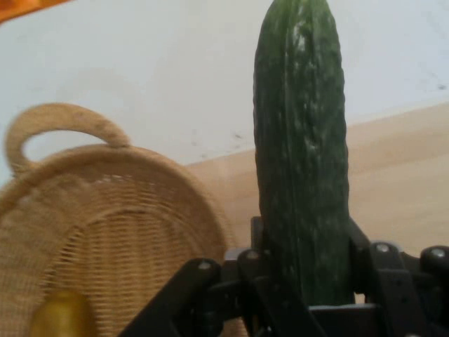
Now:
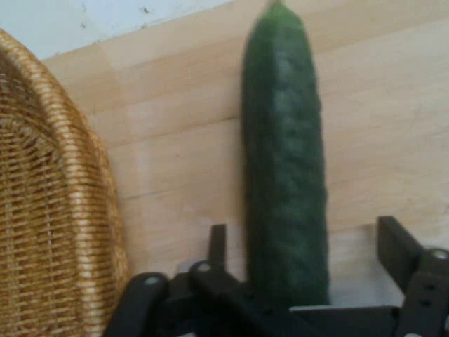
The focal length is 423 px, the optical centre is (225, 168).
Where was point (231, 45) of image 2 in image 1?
hidden
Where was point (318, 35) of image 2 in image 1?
[356, 166]
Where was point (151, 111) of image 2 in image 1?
[246, 207]
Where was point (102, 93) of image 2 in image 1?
[213, 192]
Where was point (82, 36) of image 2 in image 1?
[192, 150]
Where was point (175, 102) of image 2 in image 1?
hidden
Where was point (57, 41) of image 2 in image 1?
[174, 151]
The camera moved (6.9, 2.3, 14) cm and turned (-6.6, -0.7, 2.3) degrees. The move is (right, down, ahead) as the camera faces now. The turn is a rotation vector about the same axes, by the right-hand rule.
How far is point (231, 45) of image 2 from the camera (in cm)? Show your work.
In image 1: hidden, so can't triangulate
Depth ~ 24.7 cm
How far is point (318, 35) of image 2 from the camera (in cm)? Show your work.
In image 1: (356, 166)
Lens distortion: small
Corrected for the turn = (356, 166) rotated by (6.6, 0.7, -2.3) degrees = (362, 111)
Parallax in y = 111 - 35 = 76 px
Pixels from centre = 111 - 168 = -57 px
Depth = (focal length * move down - pixels from centre * move ahead) / parallax = (423 * 2.3 - (-57) * 14) / 76 = (972.9 - (-798)) / 76 = 1770.9 / 76 = 23.3 cm
